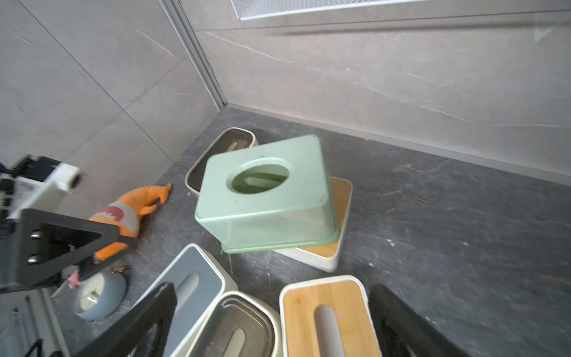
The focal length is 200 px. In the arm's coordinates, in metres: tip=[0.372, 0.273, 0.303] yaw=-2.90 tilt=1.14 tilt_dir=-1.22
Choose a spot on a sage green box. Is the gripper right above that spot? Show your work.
Sage green box: pixel (266, 206)
Spot straight below the gripper: (317, 329)
Offset right in the image ≈ -0.035 m
Offset up in the image ≈ 0.104 m
Image right, in the arm's axes = (cos(yaw), sin(yaw)) = (cos(-2.90), sin(-2.90)) = (-0.971, -0.239)
Image up, in the arm's axes = (-sin(yaw), cos(yaw)) = (0.239, -0.971)
Move = offset right × image right + offset up × image up = -0.035 × (-0.971, -0.239) + 0.104 × (0.239, -0.971) = (0.059, -0.093) m
New position = tip + move = (0.372, 0.273) + (0.059, -0.093) = (0.431, 0.180) m
Distance to move = √(0.059² + (-0.093)²) = 0.110 m
Lined up (within 0.02 m)? 0.110 ≥ 0.02, so no
